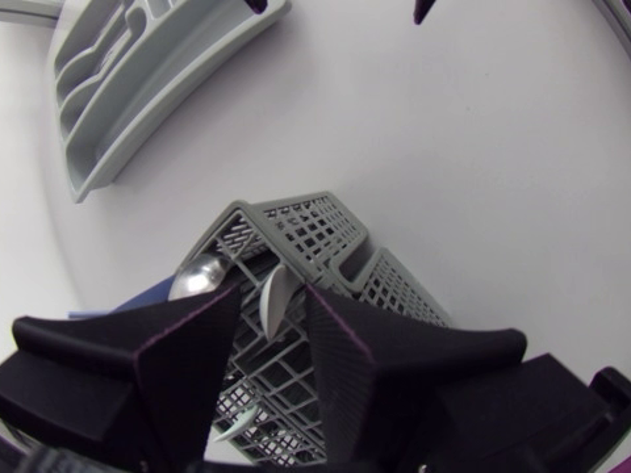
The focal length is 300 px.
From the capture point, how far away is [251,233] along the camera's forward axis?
0.129m

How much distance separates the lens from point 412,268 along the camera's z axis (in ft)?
0.735

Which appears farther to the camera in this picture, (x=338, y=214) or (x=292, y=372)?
(x=338, y=214)

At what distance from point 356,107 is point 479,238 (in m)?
0.136

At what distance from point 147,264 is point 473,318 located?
37.0cm

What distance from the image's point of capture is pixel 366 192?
0.737 ft

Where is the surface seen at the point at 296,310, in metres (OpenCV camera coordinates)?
(-0.008, 0.033, 0.131)

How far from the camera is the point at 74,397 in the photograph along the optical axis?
1.13 inches

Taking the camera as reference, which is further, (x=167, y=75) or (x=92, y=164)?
(x=92, y=164)

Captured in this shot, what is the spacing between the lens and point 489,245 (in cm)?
19.8

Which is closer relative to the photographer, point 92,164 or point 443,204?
point 443,204

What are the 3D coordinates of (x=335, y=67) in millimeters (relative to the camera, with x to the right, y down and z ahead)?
(19, -133, 209)

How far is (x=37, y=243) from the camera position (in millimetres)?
425

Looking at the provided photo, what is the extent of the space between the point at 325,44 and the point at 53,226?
661mm

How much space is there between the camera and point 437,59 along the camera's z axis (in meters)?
0.181

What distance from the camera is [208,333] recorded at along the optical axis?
0.248 feet

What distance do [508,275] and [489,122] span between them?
115 millimetres

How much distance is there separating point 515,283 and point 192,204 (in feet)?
1.018

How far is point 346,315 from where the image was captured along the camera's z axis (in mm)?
71

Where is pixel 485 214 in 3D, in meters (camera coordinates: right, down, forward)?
(0.127, -0.014, 0.195)

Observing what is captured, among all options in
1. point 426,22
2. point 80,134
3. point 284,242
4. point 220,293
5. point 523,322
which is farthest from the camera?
point 80,134

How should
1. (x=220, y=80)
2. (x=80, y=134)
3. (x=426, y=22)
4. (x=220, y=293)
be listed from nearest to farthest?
1. (x=220, y=293)
2. (x=426, y=22)
3. (x=220, y=80)
4. (x=80, y=134)

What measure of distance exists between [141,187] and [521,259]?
0.401m
